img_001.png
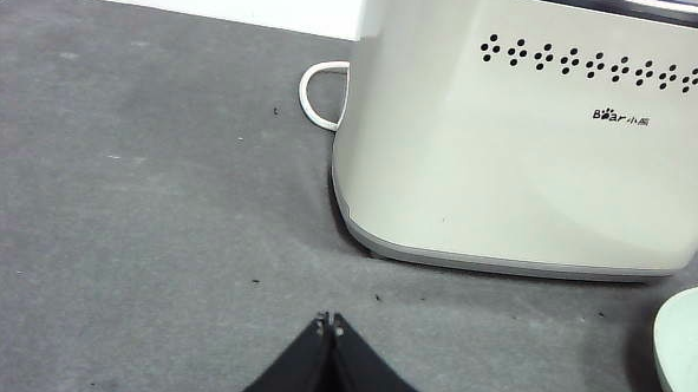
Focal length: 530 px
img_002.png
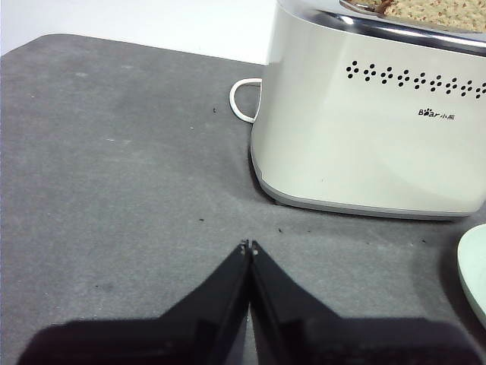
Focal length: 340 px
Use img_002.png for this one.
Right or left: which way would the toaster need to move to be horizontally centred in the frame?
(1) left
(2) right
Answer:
(1)
